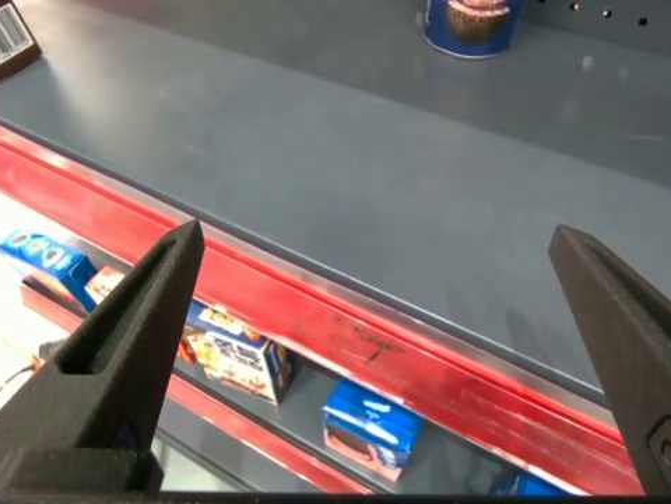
What distance is the surface at x=25, y=154 from the camera at, in centimetres? A rough figure will do. Digits only.
Answer:
27
What is the distance between the camera and the surface at x=301, y=256, in centimetres? A rough figure will do. Digits only.
Answer:
22
Which one is more in the foreground, the surface at x=199, y=135 or the surface at x=352, y=28?
Answer:
surface at x=199, y=135
Can you measure the surface at x=352, y=28 to the surface at x=38, y=153, in centimetres? A rough figure will do. Digits only.
Answer:
22
Quick check: how far is the surface at x=25, y=154 from the surface at x=330, y=130, in centimetres? A rough figure will do. Digits only.
Answer:
18
Estimate the distance that separates the surface at x=302, y=387 and the surface at x=301, y=256. Give it in centimetres. A rough figure will do. Digits only.
Answer:
38
Estimate how far from the lens the surface at x=302, y=387 is. Give it in centimetres. A rough figure will do. Digits only.
Answer:
56
Where along the depth axis is the surface at x=38, y=153, counting from the camera, in centimetres? A rough figure will do. Digits only.
Answer:
26
